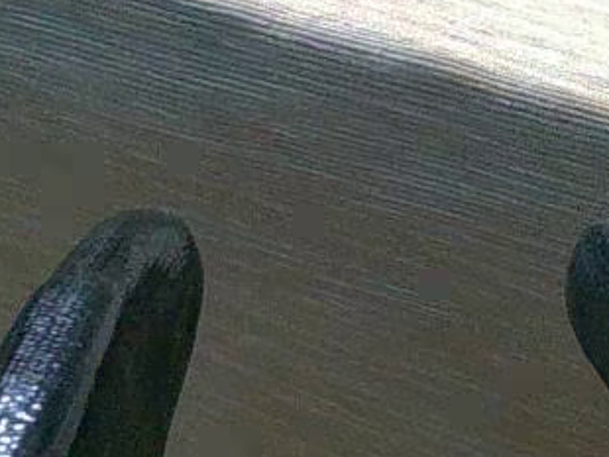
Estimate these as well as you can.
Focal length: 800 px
* **the hanging cloth @ (285, 165) depth (cm):** 17.5
* **line length the spot at pixel (590, 440) to the spot at pixel (48, 401) (cm):** 17.3
* **the spot at pixel (238, 95)-to-spot at pixel (344, 418) depth gap (cm):** 5.0
* **farther target (the spot at pixel (48, 401), the spot at pixel (299, 216)):** spot at pixel (299, 216)
* **the spot at pixel (456, 261) observed depth (cm):** 18.0
* **lens-to-spot at pixel (590, 440) distance (cm):** 20.3
* **the spot at pixel (478, 8) depth (cm):** 19.8
